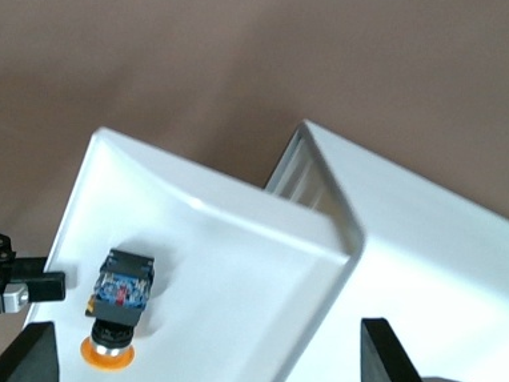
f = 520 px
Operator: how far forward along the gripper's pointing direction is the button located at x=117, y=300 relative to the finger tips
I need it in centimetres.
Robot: 16.7 centimetres.
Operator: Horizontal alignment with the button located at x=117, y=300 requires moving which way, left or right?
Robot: Left.
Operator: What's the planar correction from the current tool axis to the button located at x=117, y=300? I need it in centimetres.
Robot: Left by 7.0 centimetres, then down by 6.4 centimetres.
